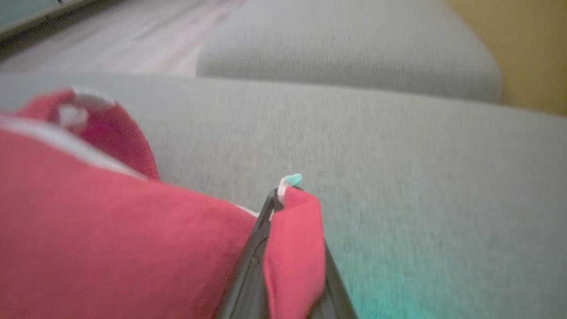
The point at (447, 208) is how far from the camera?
approx. 13.1 centimeters
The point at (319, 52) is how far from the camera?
approx. 38.4 centimeters
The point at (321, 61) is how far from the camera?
approx. 37.2 centimeters
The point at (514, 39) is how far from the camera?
approx. 38.0 centimeters
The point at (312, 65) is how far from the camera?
approx. 37.2 centimeters
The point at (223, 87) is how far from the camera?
approx. 25.2 centimeters
